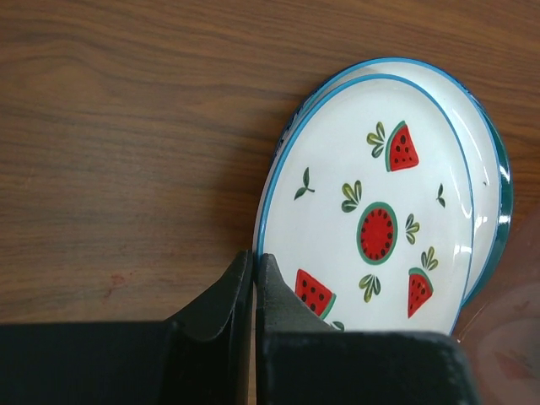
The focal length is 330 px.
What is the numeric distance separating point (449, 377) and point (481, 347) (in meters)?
0.36

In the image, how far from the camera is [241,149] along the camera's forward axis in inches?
9.75

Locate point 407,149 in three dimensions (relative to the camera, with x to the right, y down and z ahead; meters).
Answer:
(0.089, -0.037, 0.220)

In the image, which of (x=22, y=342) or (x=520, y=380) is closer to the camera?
(x=22, y=342)

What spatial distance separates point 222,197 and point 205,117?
60 mm

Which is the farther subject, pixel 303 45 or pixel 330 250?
pixel 303 45

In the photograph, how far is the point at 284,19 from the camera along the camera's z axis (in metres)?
0.25

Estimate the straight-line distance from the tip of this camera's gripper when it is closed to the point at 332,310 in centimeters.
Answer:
8.0

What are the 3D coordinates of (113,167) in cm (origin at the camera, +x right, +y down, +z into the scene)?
(-11.2, -2.6, 22.6)

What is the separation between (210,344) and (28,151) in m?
0.23

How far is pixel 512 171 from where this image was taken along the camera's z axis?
0.31 meters

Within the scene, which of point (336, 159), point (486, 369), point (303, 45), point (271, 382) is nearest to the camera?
point (271, 382)

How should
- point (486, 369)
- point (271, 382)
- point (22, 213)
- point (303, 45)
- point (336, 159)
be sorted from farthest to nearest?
point (486, 369) > point (303, 45) > point (22, 213) > point (336, 159) > point (271, 382)

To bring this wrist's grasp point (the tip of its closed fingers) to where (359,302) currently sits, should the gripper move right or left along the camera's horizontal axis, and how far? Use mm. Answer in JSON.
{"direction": "right", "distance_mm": 63}

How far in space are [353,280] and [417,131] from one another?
0.357ft

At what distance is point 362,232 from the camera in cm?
21.3

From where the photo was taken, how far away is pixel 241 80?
0.24 meters

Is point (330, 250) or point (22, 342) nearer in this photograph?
point (22, 342)

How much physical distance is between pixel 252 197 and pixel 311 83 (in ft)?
0.33

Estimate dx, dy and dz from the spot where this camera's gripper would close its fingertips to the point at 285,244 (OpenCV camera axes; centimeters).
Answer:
(1.4, -0.3, 3.4)

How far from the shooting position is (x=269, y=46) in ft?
0.81

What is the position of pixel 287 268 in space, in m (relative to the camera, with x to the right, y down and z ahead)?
(0.007, 0.035, 0.183)

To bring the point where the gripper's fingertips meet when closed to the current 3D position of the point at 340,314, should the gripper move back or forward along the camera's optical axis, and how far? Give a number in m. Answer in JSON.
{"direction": "forward", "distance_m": 0.058}

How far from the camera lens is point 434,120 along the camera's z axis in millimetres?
225

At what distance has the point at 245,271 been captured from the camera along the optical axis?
0.11 meters

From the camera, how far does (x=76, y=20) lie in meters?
0.21

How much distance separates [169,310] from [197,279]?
3.0 cm
